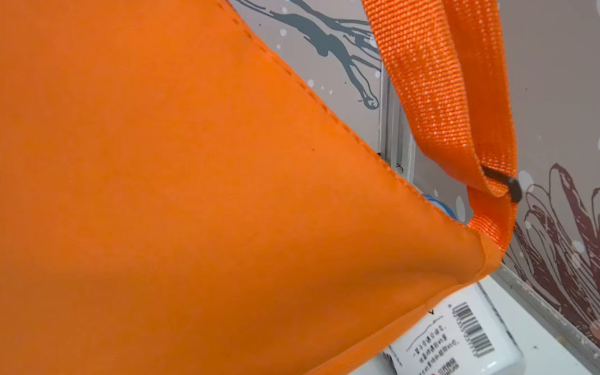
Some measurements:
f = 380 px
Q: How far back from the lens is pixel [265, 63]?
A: Relative to the camera, pixel [265, 63] sits at a depth of 4.3 inches.
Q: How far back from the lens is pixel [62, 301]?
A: Relative to the camera, pixel [62, 301] sits at a depth of 4.6 inches.
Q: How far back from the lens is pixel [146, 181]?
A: Relative to the camera, pixel [146, 181] sits at a depth of 4.3 inches.
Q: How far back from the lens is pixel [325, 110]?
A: Relative to the camera, pixel [325, 110] sits at a depth of 4.6 inches.
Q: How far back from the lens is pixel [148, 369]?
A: Relative to the camera, pixel [148, 369] sits at a depth of 5.2 inches.
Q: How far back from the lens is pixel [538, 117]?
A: Relative to the camera, pixel [538, 117] sits at a depth of 11.4 inches.
